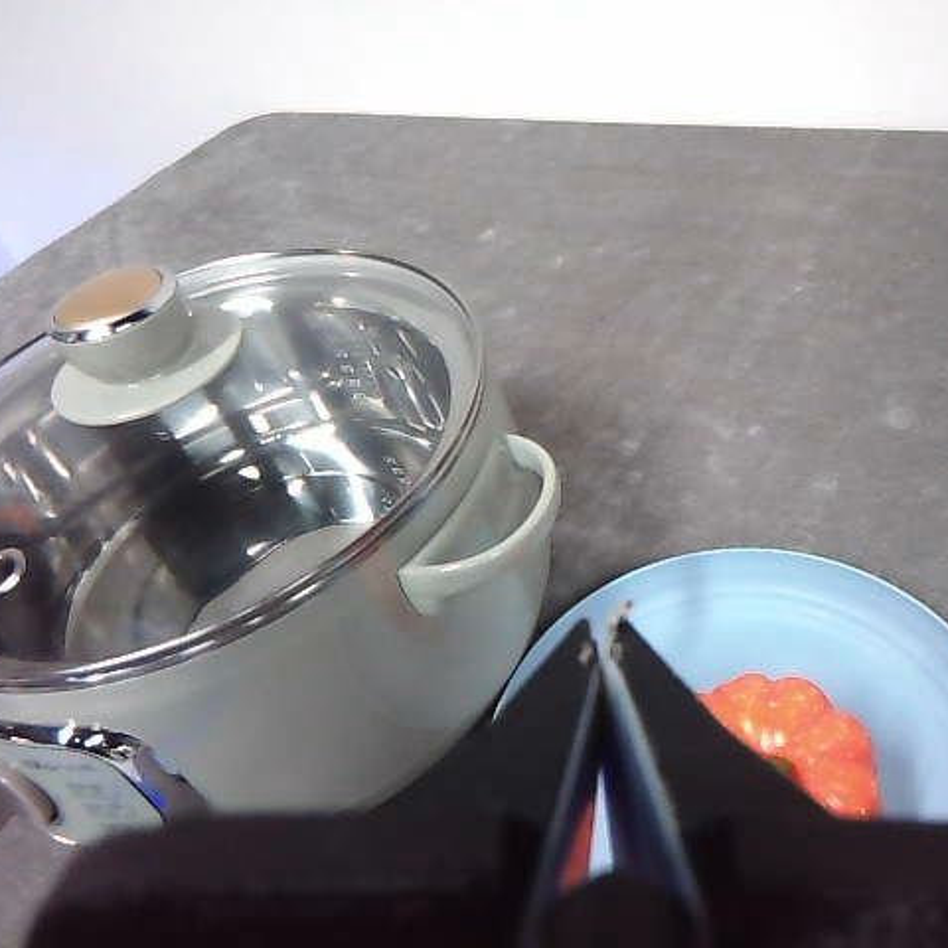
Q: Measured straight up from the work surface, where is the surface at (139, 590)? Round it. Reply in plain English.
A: Measured up from the work surface, the surface at (139, 590) is at 2in.
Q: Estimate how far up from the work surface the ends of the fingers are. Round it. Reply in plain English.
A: The tool tip's height over the work surface is 9in.
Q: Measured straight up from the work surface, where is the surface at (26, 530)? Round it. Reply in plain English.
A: Measured up from the work surface, the surface at (26, 530) is at 4in.
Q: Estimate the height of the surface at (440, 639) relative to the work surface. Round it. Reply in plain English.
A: Relative to the work surface, the height of the surface at (440, 639) is 3in.
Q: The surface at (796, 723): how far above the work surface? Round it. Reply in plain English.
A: Measured up from the work surface, the surface at (796, 723) is at 2in.
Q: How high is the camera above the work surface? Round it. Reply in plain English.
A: The lens's height over the work surface is 13in.
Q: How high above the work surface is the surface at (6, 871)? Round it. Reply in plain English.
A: Relative to the work surface, the height of the surface at (6, 871) is 0in.
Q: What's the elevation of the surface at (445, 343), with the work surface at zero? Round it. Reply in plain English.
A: Measured up from the work surface, the surface at (445, 343) is at 5in.
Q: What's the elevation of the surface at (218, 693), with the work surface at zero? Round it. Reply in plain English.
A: Measured up from the work surface, the surface at (218, 693) is at 5in.
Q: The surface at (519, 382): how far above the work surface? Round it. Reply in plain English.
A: The surface at (519, 382) is 0in above the work surface.
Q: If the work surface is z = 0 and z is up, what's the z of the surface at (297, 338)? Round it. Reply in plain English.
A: Relative to the work surface, the height of the surface at (297, 338) is 4in.
